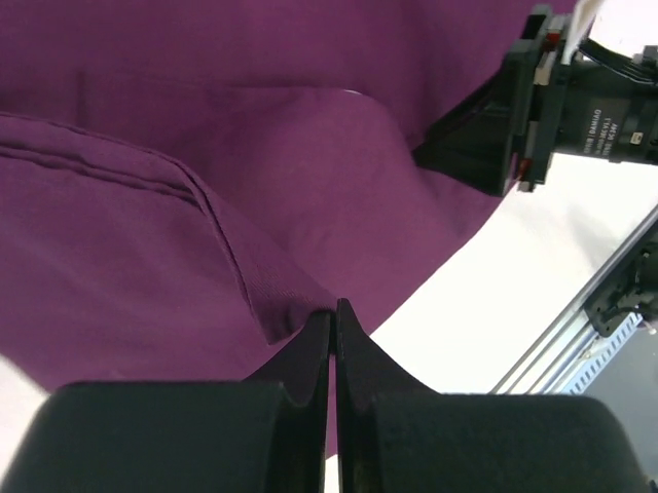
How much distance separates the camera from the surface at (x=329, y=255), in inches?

The depth is 11.1 inches.

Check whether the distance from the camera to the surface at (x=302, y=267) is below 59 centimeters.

Yes

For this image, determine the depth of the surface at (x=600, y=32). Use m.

Looks like 0.394 meters.

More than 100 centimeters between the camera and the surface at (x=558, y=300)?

No

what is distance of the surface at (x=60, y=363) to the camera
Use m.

0.246 meters.

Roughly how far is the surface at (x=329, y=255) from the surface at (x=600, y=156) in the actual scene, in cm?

About 18.1 centimeters, straight-line.

